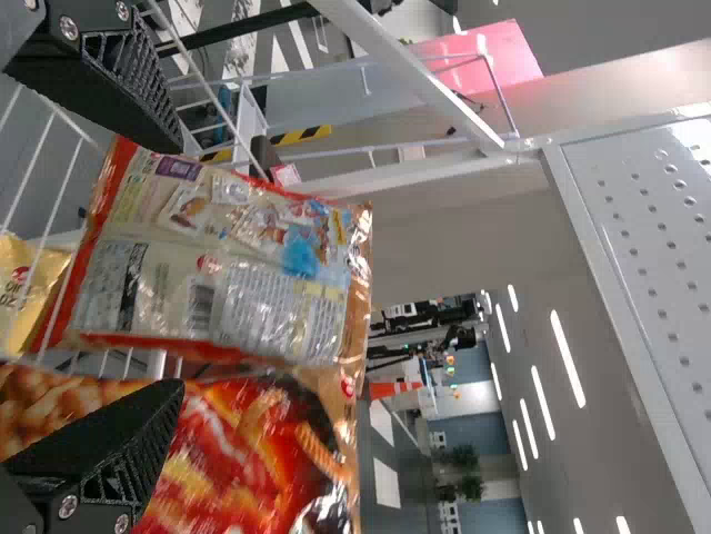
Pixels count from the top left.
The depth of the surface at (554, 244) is 200.3 cm.
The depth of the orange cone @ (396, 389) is 597.1 cm.
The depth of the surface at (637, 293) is 28.9 cm.
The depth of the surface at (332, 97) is 227.7 cm.
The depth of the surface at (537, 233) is 192.3 cm.
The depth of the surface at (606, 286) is 29.5 cm.
